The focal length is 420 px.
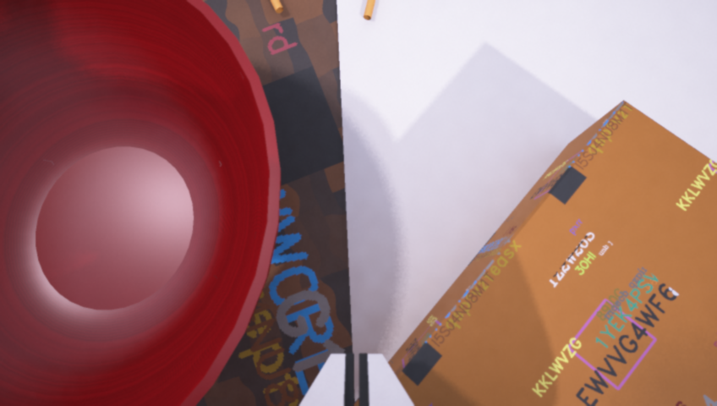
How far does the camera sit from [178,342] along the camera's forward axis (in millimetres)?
149

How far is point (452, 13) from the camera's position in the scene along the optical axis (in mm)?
181

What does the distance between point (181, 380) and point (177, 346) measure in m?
0.020

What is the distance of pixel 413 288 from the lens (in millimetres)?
160

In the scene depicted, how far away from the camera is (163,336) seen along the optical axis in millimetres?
155

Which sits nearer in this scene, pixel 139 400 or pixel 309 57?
pixel 139 400

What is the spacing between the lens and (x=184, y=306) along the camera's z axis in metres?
0.160

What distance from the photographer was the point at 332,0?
0.620 ft

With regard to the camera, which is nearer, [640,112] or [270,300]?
[640,112]

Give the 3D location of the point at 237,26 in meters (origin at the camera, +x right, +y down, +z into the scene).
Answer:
(-0.055, -0.080, 0.190)

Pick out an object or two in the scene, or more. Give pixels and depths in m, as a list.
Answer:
- bowl (128, 200): 0.174 m

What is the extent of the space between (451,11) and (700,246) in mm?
128

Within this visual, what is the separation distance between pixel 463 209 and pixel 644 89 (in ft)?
0.290

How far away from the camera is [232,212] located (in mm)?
161

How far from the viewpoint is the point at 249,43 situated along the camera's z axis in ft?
0.617

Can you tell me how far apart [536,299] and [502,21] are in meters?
0.122

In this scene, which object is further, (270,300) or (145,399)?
(270,300)

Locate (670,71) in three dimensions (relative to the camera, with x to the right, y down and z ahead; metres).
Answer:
(0.126, -0.053, 0.169)
